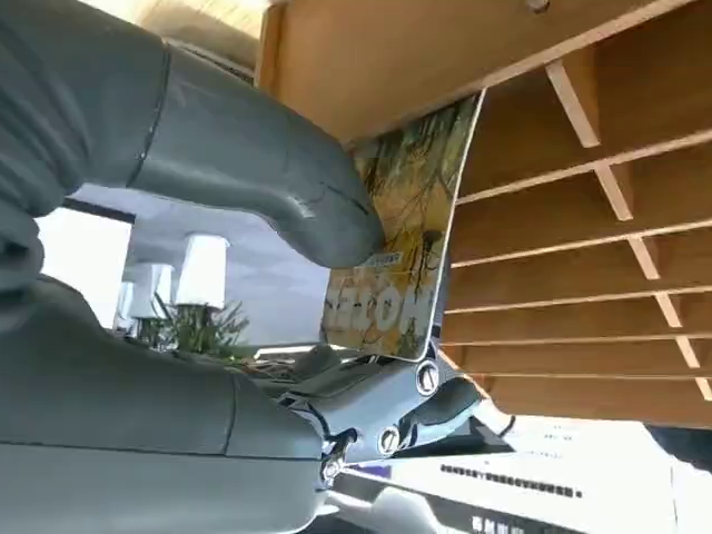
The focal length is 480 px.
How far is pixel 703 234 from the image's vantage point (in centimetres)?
12.4

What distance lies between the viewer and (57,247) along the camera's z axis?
230.4 cm

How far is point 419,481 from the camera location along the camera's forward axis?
533.1 cm

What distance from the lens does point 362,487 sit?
580.3cm

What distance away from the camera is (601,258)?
0.466ft

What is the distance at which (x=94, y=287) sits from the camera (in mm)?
2394
